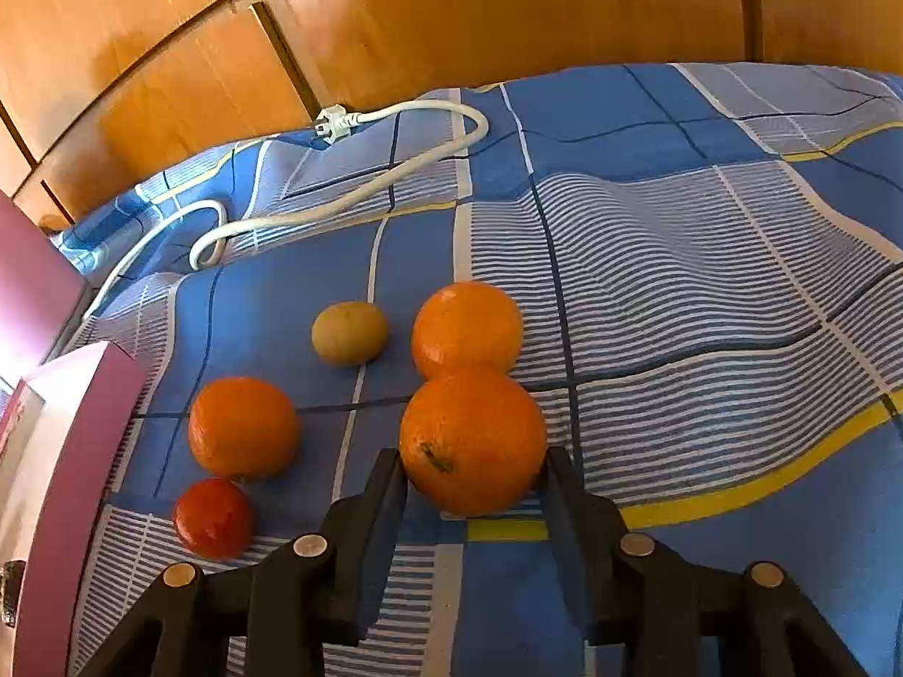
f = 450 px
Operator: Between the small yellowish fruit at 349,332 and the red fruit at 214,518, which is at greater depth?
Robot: small yellowish fruit
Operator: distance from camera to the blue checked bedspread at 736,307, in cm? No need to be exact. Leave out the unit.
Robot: 14
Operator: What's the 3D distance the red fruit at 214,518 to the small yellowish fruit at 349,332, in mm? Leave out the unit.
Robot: 81
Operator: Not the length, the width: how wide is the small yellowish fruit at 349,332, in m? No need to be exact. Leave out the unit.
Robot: 0.03
